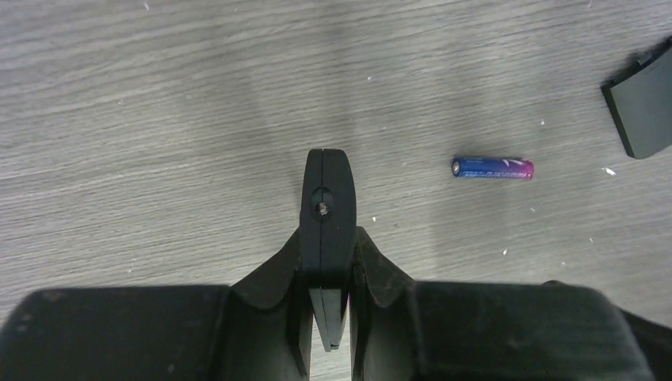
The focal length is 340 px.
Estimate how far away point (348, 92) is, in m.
0.162
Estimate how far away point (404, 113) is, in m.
0.170
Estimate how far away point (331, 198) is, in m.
0.086
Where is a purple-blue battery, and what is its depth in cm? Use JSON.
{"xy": [470, 167], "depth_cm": 17.9}
